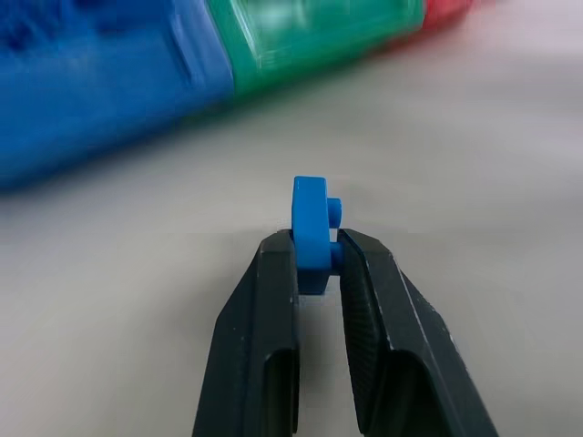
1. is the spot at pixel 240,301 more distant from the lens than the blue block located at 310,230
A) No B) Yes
A
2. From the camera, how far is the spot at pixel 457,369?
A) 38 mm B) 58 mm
B
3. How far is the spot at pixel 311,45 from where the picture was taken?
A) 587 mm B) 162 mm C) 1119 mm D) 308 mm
B
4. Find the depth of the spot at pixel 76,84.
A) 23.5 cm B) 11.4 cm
B
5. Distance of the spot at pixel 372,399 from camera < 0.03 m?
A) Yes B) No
B
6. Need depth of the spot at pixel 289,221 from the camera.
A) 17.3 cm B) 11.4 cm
B
